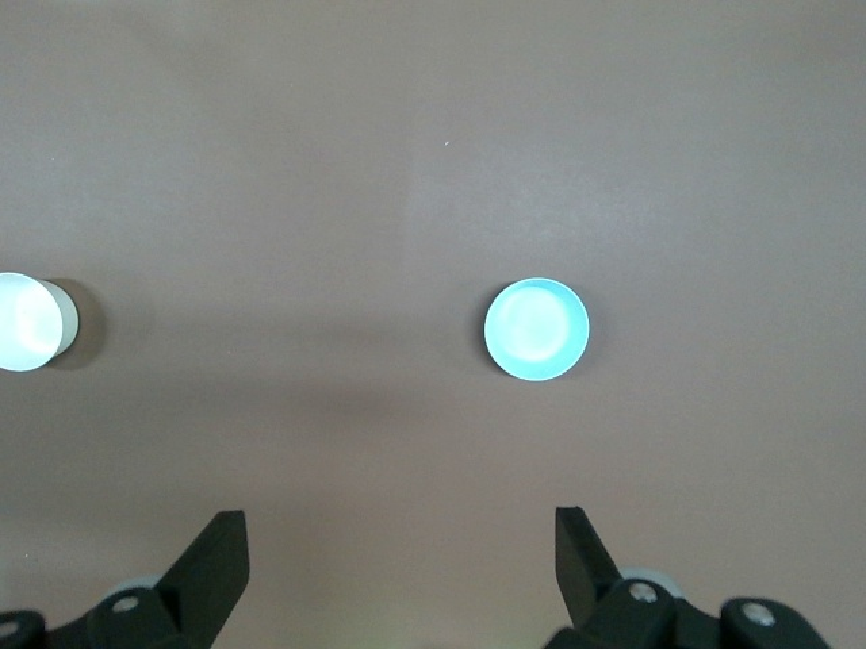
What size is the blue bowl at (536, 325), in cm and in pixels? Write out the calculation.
True size ≈ 12.1 cm
Edges: (500, 366), (573, 292)
Size in pixels = √((573 − 500)² + (366 − 292)²) = 104 px
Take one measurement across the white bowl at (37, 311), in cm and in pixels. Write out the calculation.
True size ≈ 10.2 cm
Edges: (39, 280), (39, 367)
Size in pixels = 367 − 280 = 87 px
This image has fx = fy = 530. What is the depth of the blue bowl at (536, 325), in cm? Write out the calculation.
Depth = focal length × true size / size in pixels = 530 × 12.1 / 104 = 61.7 cm
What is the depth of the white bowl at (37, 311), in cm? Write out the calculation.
Depth = focal length × true size / size in pixels = 530 × 10.2 / 87 = 62.1 cm
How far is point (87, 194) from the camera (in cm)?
63.7
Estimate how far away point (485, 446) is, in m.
0.66
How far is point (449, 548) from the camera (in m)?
0.68
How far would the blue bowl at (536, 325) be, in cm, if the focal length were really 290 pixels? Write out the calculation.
Depth = focal length × true size / size in pixels = 290 × 12.1 / 104 = 33.7 cm
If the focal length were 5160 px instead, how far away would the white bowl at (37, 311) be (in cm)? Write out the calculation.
Depth = focal length × true size / size in pixels = 5160 × 10.2 / 87 = 605.0 cm
